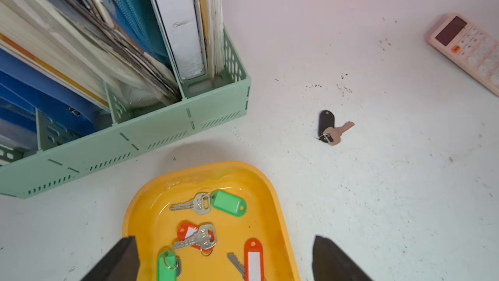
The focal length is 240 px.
To line the gripper up with the red-tagged key near (253, 251), it needs to move 37 mm right.
The side of the gripper that the silver key near (197, 204) is on is the left.
From where the picture was taken, the silver key near (197, 204) is about 308 mm away.
